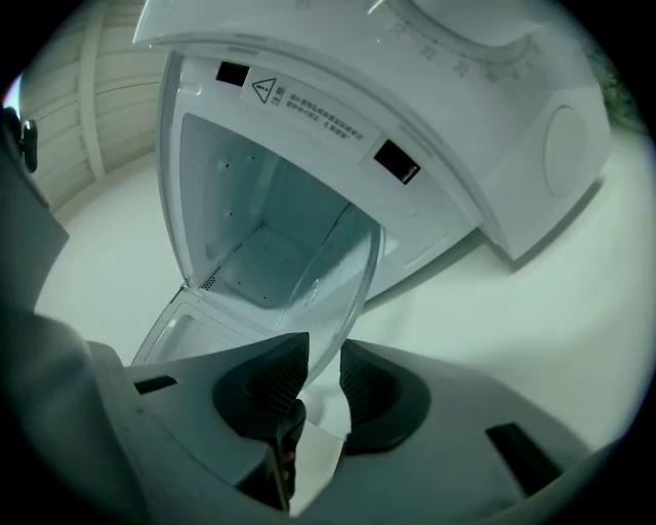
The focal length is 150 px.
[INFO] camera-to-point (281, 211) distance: 15.7 inches.
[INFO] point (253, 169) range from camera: 9.9 inches.
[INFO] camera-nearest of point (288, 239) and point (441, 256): Point (441, 256).
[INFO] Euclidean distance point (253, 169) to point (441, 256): 12.5 inches.
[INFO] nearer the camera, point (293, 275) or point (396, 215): Point (396, 215).
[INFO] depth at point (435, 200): 2.9 inches.
